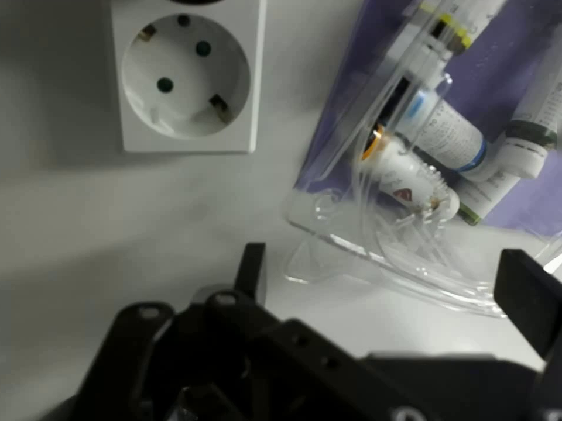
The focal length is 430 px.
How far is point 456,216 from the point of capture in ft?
0.855

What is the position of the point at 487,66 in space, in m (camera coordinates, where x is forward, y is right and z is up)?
(0.211, 0.104, 0.073)

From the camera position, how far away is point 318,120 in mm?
204

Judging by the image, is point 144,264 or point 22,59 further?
point 144,264

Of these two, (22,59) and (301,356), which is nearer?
(301,356)

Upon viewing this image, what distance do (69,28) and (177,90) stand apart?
0.143 ft

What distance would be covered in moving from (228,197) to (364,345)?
161mm

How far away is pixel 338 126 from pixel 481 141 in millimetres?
72

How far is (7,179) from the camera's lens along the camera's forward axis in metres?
0.180

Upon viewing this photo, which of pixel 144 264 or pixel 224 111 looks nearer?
pixel 224 111

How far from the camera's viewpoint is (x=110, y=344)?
0.322 feet

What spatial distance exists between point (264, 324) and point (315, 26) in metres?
0.132

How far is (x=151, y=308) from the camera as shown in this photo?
4.32 inches

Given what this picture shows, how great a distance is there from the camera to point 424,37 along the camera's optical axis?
150mm

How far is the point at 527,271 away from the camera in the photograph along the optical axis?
135 mm

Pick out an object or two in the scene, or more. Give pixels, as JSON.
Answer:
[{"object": "container", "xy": [348, 242]}]

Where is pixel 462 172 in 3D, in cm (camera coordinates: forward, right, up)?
(21.9, 9.4, 2.0)

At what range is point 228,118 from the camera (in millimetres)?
154
